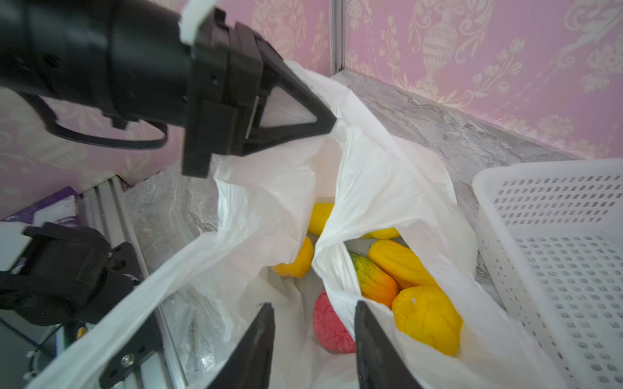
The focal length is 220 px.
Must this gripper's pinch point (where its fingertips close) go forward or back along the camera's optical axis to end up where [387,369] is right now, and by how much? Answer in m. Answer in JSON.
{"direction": "back", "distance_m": 0.034}

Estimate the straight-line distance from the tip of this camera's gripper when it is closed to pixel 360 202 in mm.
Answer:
82

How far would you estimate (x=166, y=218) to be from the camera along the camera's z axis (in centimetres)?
42.4

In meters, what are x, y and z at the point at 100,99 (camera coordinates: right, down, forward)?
(-0.104, -0.041, 0.107)

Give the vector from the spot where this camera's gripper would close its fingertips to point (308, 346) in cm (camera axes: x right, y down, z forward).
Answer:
(-0.6, 13.3, 17.8)

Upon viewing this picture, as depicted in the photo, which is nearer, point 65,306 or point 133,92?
point 133,92

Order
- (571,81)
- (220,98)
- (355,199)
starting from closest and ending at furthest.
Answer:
1. (220,98)
2. (355,199)
3. (571,81)

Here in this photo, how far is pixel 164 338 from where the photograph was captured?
0.981ft

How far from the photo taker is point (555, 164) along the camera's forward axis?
0.281 metres

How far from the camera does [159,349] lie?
0.292m

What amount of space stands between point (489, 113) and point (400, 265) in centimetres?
46.1

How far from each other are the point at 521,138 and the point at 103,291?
77.6 centimetres

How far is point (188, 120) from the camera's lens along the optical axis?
0.101 m

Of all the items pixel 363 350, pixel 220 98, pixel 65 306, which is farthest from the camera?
pixel 65 306

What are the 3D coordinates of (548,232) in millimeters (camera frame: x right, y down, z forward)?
(360, 63, 334)

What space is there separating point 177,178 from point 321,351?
0.437m

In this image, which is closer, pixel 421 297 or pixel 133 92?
pixel 133 92

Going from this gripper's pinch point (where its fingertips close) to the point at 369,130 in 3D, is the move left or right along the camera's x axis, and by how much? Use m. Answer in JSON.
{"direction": "right", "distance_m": 0.045}

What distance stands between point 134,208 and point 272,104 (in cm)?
45.9

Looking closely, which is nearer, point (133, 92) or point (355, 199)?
point (133, 92)

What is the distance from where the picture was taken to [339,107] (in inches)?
6.84

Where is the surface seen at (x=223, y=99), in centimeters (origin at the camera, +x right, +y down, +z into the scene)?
(-4.2, -3.9, 10.2)

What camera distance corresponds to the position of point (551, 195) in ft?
0.978

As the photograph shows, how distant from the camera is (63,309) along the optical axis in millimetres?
235

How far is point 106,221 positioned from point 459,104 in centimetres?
83.7

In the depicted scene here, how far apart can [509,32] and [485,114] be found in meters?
0.160

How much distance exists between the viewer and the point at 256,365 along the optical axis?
0.069 m
